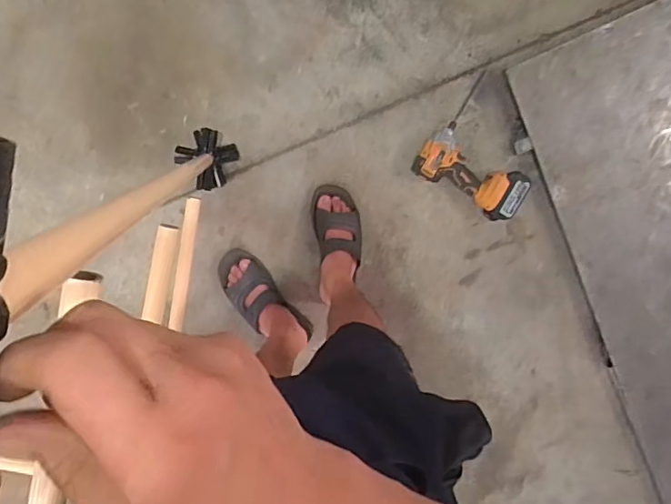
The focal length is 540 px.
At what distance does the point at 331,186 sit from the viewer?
1284mm

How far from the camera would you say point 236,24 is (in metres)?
1.249

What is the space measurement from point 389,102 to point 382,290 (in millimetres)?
466

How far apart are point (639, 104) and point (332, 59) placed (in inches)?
34.49

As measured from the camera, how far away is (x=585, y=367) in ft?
4.732

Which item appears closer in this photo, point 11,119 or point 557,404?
point 11,119

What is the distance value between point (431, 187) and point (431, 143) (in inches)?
4.56

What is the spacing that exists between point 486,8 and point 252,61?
24.42 inches

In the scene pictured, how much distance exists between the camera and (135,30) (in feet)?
4.001

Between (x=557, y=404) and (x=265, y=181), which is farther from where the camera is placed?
(x=557, y=404)

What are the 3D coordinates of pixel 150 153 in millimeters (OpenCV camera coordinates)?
(-424, -226, 1227)

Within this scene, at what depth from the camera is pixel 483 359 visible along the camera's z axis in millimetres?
1391

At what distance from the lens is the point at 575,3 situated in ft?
4.674

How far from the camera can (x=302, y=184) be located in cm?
128.6

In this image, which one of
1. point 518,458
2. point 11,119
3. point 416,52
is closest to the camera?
point 11,119

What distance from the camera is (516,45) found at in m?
1.387

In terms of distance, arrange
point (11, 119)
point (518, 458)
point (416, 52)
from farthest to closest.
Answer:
point (518, 458) → point (416, 52) → point (11, 119)

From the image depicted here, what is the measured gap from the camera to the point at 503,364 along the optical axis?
139.9 centimetres

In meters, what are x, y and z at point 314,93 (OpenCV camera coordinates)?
(-0.051, -0.379, 1.278)

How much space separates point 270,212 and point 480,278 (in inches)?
22.18

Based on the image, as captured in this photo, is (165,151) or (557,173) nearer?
(165,151)

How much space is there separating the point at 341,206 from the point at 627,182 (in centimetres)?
80.8

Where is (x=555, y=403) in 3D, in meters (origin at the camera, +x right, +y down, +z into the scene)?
(0.603, 0.414, 1.465)
